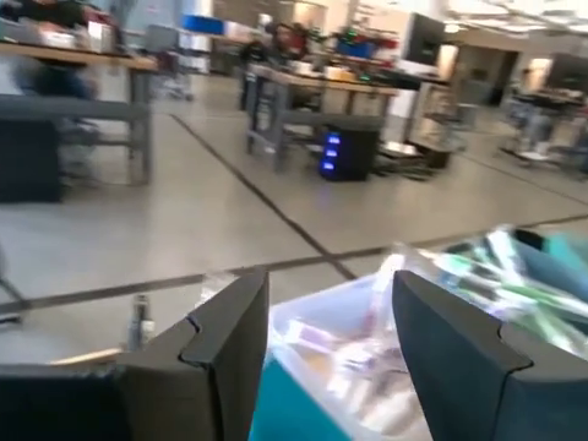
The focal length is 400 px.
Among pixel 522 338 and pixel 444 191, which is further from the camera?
pixel 444 191

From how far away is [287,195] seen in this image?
3203 mm

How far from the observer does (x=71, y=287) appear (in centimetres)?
170.9

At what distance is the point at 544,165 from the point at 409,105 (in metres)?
2.192

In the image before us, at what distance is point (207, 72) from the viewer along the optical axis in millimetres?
5564

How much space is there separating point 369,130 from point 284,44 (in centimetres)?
121.8

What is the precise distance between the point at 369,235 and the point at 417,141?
2419mm

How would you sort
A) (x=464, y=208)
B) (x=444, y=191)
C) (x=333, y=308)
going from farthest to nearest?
(x=444, y=191) → (x=464, y=208) → (x=333, y=308)

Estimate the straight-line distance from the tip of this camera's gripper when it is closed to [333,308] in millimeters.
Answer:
232

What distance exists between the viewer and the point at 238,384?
72 millimetres

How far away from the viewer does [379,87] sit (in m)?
3.673

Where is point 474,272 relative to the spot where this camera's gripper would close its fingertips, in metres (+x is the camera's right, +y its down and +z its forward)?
(0.164, 0.030, 0.271)

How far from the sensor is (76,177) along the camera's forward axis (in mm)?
2735

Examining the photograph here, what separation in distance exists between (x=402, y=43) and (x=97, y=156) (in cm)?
300.9

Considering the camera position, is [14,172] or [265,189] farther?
[265,189]

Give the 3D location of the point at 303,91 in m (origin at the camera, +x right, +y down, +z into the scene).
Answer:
(0.087, -1.220, 3.754)

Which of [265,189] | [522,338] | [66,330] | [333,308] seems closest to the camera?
[522,338]

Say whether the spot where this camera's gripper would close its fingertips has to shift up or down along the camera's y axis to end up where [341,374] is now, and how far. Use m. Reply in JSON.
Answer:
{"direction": "down", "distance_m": 0.079}

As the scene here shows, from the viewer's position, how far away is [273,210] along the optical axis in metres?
2.883

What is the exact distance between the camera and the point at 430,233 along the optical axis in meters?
2.968

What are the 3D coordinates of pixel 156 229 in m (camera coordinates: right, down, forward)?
(-0.804, 0.054, 2.316)

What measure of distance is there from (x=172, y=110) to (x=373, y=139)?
8.899 feet

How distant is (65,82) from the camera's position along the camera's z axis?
2.477 m

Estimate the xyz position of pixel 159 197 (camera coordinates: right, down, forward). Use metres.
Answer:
(-0.929, -0.157, 2.752)

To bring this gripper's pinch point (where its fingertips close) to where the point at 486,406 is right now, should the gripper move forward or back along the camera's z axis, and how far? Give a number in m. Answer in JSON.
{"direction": "back", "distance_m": 0.046}

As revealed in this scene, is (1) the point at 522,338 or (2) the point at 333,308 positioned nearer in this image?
(1) the point at 522,338

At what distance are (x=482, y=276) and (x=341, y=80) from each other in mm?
3372
